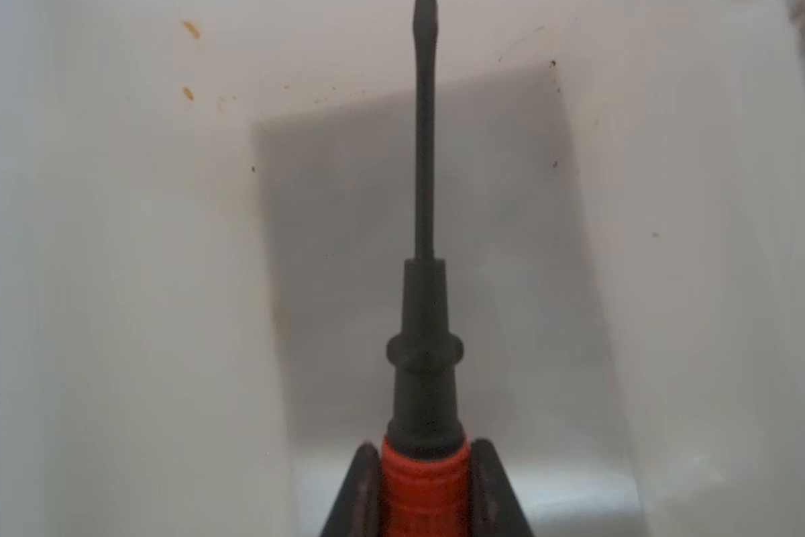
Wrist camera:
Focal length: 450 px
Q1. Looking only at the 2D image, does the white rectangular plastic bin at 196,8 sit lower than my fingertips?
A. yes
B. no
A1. B.

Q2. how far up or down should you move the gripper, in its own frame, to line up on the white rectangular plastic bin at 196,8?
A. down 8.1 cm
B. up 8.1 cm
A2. B.

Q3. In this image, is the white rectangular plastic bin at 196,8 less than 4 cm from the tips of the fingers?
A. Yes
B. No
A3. B.

